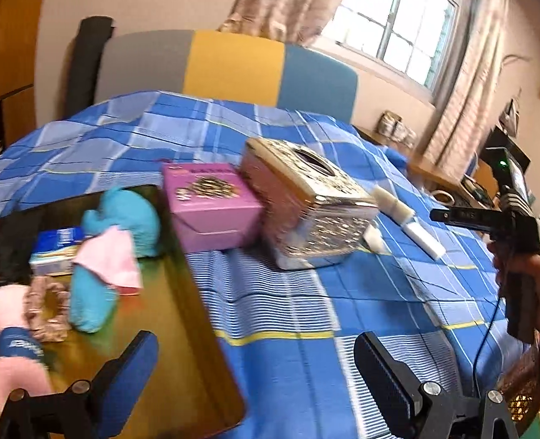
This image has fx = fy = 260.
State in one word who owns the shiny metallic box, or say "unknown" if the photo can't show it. Unknown
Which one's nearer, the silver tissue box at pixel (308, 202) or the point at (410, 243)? silver tissue box at pixel (308, 202)
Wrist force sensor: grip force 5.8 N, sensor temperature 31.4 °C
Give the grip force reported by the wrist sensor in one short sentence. The grip force is 5.8 N.
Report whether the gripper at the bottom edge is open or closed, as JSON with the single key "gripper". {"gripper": "open"}
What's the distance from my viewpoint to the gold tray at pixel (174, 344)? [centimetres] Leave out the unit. 18.4
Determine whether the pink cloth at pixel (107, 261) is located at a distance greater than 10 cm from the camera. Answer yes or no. Yes.
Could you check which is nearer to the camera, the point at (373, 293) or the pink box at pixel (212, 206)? pink box at pixel (212, 206)
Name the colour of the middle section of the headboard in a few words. Yellow
